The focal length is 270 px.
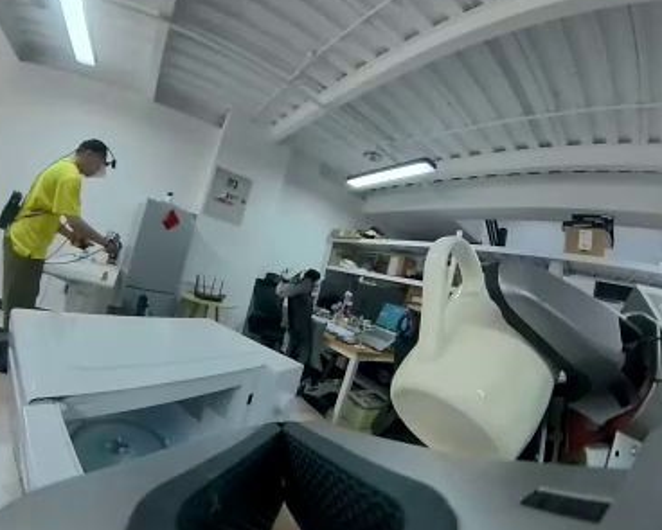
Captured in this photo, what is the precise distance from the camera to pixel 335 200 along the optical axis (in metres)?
4.22

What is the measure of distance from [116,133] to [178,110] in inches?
30.65

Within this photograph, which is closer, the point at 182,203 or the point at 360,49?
the point at 360,49

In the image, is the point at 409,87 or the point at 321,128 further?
the point at 321,128

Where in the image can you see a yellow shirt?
(47, 218)

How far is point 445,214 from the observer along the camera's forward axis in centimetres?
375.1

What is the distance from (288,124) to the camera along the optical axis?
286.1 cm

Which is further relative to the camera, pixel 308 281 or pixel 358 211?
pixel 358 211

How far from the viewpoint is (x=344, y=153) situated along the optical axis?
3587mm

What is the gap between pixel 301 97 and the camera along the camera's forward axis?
2.54 metres

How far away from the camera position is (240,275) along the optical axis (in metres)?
3.12

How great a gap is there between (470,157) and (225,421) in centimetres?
337.0

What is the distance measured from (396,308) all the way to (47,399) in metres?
2.48

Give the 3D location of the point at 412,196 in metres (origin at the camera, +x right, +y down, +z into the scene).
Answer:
(1.215, -1.008, 3.979)

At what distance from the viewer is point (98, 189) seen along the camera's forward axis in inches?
84.71

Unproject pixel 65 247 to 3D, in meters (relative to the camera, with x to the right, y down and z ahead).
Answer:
(-2.632, -0.230, 1.964)

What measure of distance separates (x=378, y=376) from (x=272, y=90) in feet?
10.85

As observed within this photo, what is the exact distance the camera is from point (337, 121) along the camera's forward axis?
2862mm
